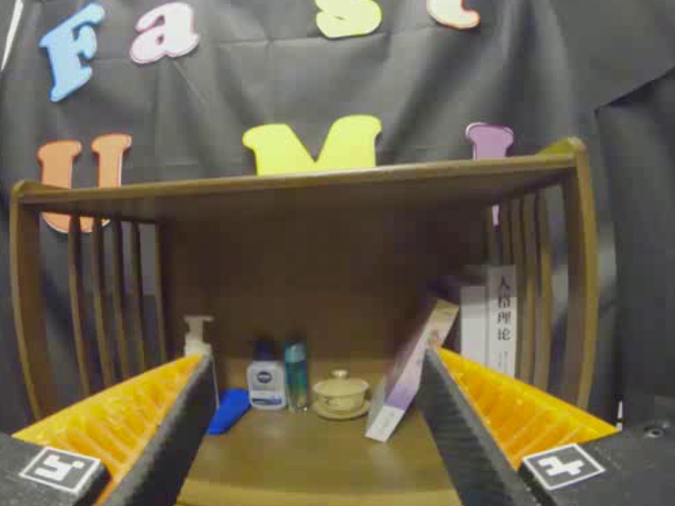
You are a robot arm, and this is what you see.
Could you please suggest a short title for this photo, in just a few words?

Gripper Facing a Small Shelf

Next: the point located at [265, 383] or pixel [194, 497], which is closer to the camera?

Going with pixel [194, 497].

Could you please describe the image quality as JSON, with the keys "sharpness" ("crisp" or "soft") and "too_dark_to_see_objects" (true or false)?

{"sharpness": "soft", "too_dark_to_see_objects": false}

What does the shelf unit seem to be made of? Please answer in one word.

Wood

Is it the cream teacup located at [338, 394] or pixel [67, 352] that's closer to the camera?

Looks like the cream teacup located at [338, 394].

